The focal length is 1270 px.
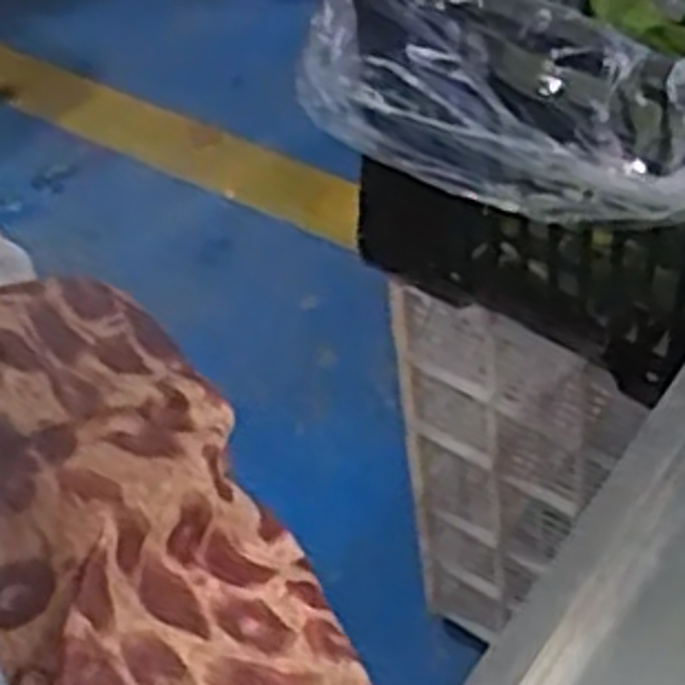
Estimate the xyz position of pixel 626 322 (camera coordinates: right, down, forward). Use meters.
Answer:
(0.206, -0.015, 0.909)

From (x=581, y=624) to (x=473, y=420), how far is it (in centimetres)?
69.7

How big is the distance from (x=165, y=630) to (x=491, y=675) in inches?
7.73

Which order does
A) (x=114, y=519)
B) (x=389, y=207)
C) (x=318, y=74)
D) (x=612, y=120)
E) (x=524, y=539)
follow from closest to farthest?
1. (x=114, y=519)
2. (x=612, y=120)
3. (x=318, y=74)
4. (x=389, y=207)
5. (x=524, y=539)

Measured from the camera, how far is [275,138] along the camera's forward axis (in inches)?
96.14

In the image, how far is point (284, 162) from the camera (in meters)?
2.064

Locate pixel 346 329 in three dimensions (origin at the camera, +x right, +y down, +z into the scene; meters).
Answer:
(0.007, -0.020, 1.799)

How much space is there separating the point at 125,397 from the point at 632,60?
456 millimetres

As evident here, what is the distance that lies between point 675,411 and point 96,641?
32.4cm

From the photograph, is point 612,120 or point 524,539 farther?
point 524,539

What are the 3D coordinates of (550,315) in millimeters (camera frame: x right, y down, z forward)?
(156, -20, 943)

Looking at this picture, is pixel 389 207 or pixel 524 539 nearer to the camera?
pixel 389 207

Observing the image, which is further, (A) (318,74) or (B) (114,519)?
(A) (318,74)

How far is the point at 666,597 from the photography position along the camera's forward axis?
0.514 m

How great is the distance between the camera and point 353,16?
83.8 cm

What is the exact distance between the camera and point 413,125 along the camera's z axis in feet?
2.576

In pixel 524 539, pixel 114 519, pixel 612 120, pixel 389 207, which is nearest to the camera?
pixel 114 519

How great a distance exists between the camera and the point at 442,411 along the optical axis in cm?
119.7

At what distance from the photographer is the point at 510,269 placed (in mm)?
950

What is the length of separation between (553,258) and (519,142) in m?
0.187

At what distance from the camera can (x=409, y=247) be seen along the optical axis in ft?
3.261

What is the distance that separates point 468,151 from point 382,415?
3.419ft

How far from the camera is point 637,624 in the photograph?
510mm
